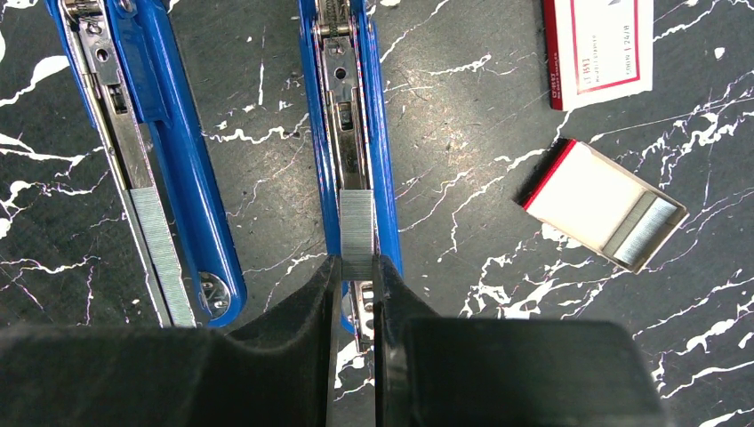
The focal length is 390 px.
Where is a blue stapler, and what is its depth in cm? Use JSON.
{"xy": [116, 33], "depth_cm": 13.4}
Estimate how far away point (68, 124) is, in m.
0.170
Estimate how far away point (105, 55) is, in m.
0.140
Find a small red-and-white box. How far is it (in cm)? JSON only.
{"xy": [597, 30], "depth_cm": 15.5}
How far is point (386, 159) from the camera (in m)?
0.165
